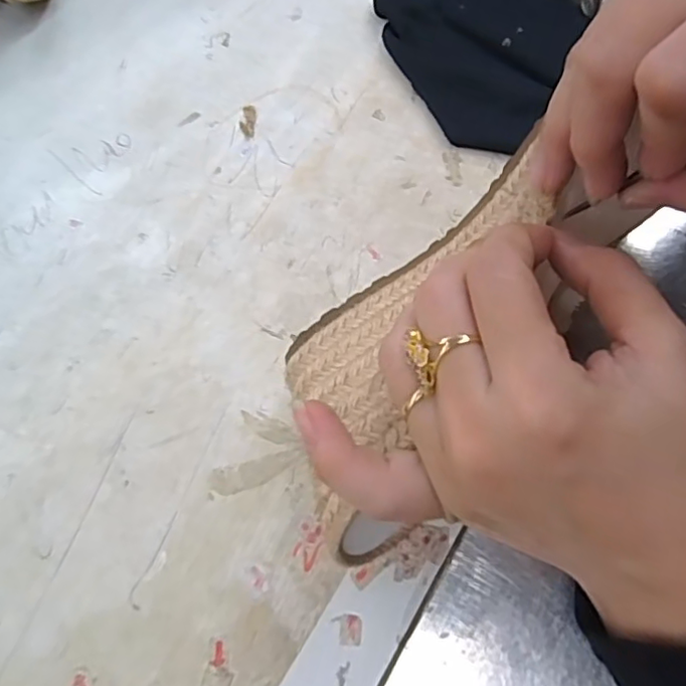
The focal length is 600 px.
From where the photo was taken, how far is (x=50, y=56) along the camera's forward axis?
0.36 meters

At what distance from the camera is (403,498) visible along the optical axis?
17.7 cm

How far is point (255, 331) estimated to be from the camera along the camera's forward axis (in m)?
0.27

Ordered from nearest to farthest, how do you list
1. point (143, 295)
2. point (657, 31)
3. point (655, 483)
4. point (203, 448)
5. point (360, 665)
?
point (657, 31) → point (655, 483) → point (360, 665) → point (203, 448) → point (143, 295)

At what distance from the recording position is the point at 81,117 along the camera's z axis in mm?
335

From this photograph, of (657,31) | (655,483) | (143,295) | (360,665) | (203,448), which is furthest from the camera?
(143,295)

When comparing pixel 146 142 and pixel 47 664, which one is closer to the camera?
pixel 47 664

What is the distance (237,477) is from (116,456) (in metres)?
0.05

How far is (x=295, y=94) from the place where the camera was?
320 millimetres

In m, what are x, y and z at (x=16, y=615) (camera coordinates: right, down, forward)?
(-0.110, 0.088, 0.252)

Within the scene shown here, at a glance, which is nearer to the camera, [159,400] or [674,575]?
[674,575]

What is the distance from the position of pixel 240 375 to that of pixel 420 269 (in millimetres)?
91

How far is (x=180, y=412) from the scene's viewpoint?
266 millimetres

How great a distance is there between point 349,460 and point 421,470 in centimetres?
2.2

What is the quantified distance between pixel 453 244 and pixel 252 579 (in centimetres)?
13.6

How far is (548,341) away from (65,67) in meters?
0.34

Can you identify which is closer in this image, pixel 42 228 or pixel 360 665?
pixel 360 665

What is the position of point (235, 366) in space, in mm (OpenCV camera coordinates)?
(-43, 6, 268)

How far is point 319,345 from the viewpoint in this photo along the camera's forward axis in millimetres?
224

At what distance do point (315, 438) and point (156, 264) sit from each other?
156 mm

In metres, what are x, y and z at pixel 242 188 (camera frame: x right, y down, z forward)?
(-0.050, -0.080, 0.301)

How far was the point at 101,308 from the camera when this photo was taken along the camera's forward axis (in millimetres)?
291

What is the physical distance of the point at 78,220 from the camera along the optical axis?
1.022ft
